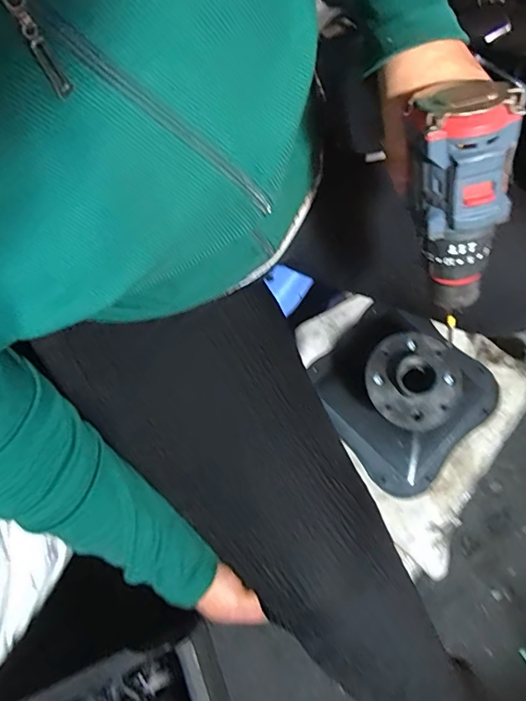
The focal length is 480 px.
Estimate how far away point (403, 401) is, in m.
0.483
